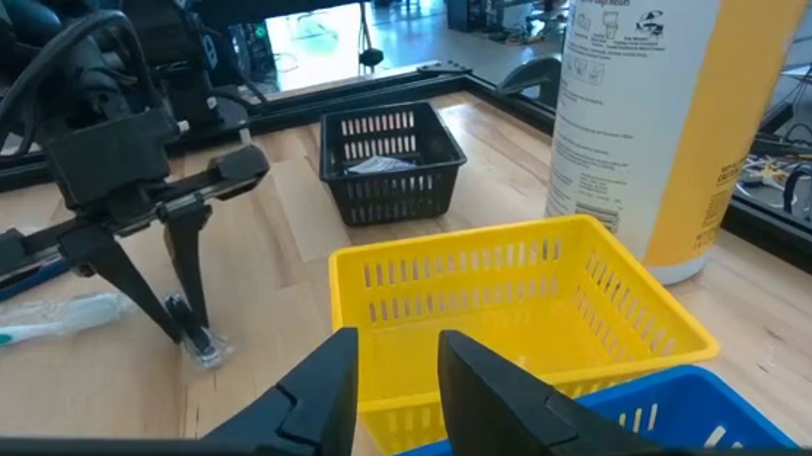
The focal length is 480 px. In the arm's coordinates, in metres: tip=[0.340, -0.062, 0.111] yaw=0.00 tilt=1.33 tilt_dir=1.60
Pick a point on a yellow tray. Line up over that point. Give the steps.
Yellow tray: pixel (535, 284)
Where the gripper would land: below the image
Offset right in the image ≈ 0.082 m
Offset up in the image ≈ 0.152 m
Image right, in the arm's axes = (cos(yaw), sin(yaw)) = (cos(0.00), sin(0.00)) = (1.000, 0.000)
Image up, in the arm's axes = (-sin(yaw), cos(yaw)) = (0.000, 1.000)
Move = offset right * image right + offset up * image up = 0.082 * (1.000, 0.000) + 0.152 * (0.000, 1.000) = (0.082, 0.152) m
New position = tip + move = (0.340, -0.062) + (0.082, 0.152) = (0.422, 0.090) m
Distance to move = sqrt(0.082^2 + 0.152^2) = 0.173 m
Lined up to begin with (within 0.02 m)? 0.173 >= 0.02, so no
